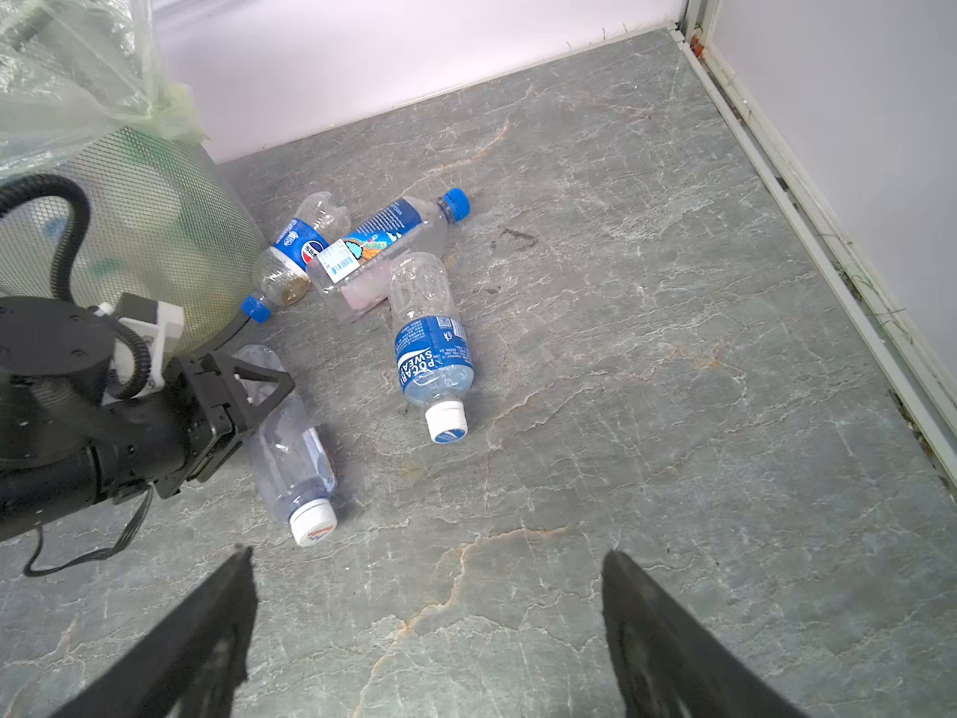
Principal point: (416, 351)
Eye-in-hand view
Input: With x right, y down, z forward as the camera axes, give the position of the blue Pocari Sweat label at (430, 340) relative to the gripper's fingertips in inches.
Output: (0.2, -2.1, 9.1)
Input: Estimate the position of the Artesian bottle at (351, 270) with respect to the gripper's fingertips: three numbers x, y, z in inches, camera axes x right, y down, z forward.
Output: (-2.8, -4.6, 11.4)
